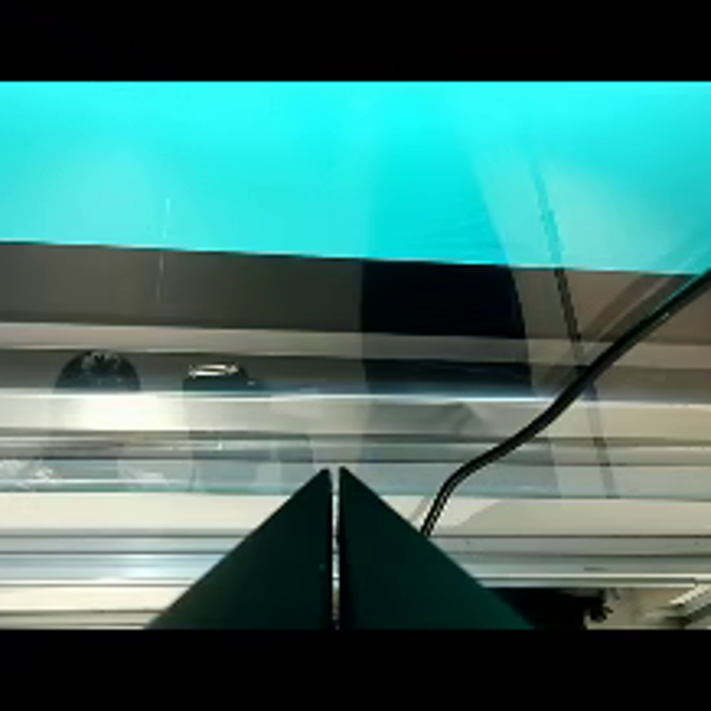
> How much distance separates the camera from the surface at (660, 213) (centimeters)? Tell me briefly.
It's roughly 25.4cm from the lens.
> Check if the surface at (197, 549) is closer to camera than the surface at (73, 151).
Nope
> Estimate the distance between the camera and the surface at (575, 334). Report lengths in centimeters. Tell me briefly.
I'd estimate 36.3cm.
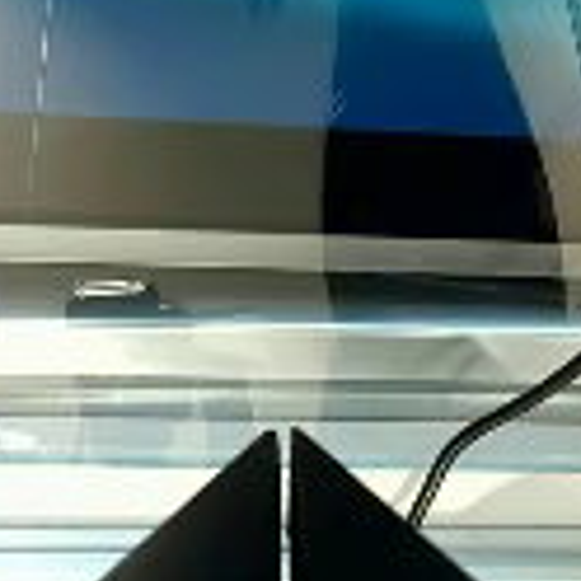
> How much distance separates the camera from the surface at (189, 438) (centimeters)? Tell me briefly.
It's roughly 43.3cm from the lens.
> Estimate the distance between the camera and the surface at (217, 438). Report lengths in centimeters. Tell me briefly.
I'd estimate 43.4cm.
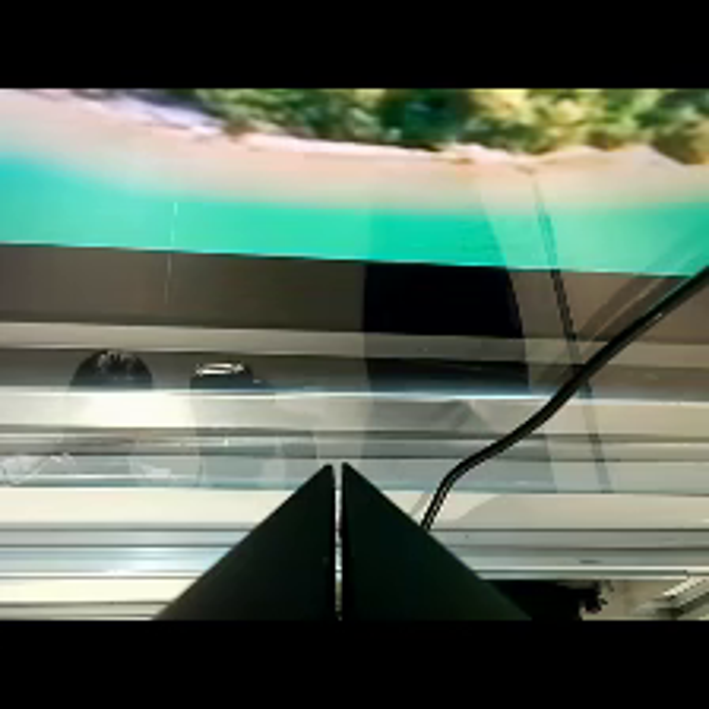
> How much distance separates the camera from the surface at (697, 495) (centimeters)? Tell me briefly.
It's roughly 45.2cm from the lens.
> Estimate the distance between the camera and the surface at (416, 428). Report lengths in centimeters. Tell me briefly.
I'd estimate 42.9cm.
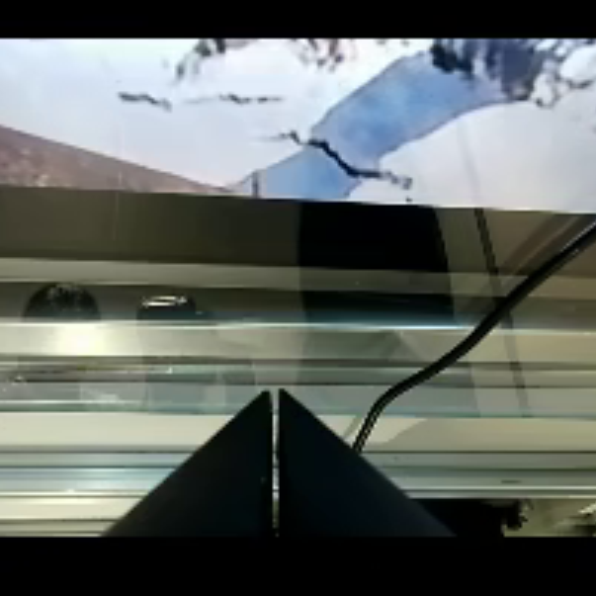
> How much distance separates the camera from the surface at (241, 152) (centimeters)? Tell me briefly.
It's roughly 22.5cm from the lens.
> Estimate the distance between the camera and the surface at (283, 298). Report lengths in centimeters. Tell me briefly.
I'd estimate 48.5cm.
